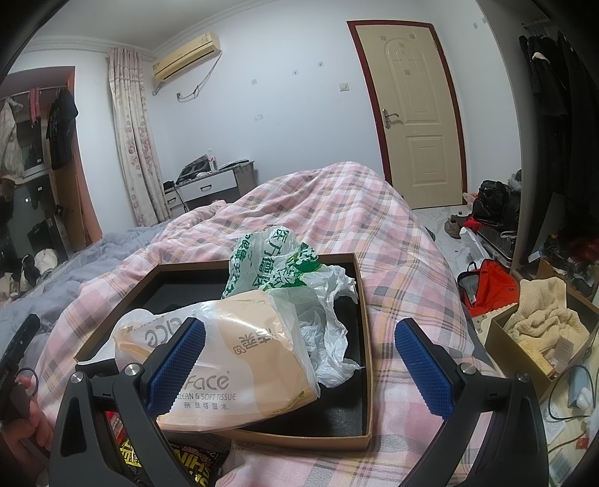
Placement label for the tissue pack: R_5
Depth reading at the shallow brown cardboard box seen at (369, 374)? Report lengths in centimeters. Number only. 14.5
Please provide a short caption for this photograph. A gripper faces an open box holding a tissue pack and a plastic bag on a bed in a cluttered bedroom.
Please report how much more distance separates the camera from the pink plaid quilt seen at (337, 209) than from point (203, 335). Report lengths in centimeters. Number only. 41.7
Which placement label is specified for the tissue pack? R_5
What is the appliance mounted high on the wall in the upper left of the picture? An air conditioner
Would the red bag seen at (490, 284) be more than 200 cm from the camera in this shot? nope
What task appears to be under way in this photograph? The gripper appears to be placing items into, or removing them from, an open box on a bed.
